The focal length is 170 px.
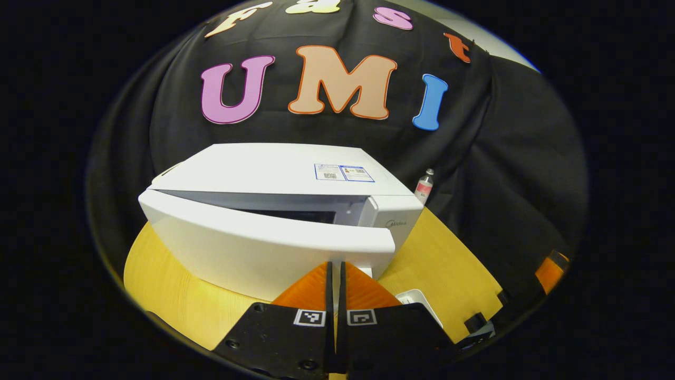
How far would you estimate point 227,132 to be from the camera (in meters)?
0.491

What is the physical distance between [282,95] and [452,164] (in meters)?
0.807

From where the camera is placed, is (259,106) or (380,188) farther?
(259,106)

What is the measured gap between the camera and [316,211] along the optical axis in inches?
8.11

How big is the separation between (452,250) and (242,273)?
0.542 metres

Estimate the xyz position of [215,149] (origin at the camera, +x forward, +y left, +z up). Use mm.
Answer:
(294, 273, 114)

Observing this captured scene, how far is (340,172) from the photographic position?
0.248 metres

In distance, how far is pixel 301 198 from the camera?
187 mm

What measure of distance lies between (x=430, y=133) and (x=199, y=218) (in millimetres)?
757

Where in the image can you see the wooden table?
(174, 295)

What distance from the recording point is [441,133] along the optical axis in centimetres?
57.7

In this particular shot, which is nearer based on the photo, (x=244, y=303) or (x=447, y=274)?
(x=244, y=303)

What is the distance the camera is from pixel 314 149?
13.67 inches

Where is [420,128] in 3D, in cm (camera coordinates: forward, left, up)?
(56.3, -32.6, 29.3)

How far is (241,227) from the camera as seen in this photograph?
120 mm

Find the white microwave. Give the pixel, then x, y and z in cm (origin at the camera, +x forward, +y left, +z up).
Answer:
(274,174), at (21.6, 8.5, 3.0)

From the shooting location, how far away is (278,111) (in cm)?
48.0

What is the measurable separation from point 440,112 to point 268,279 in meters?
0.803

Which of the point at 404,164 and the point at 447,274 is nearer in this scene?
the point at 447,274
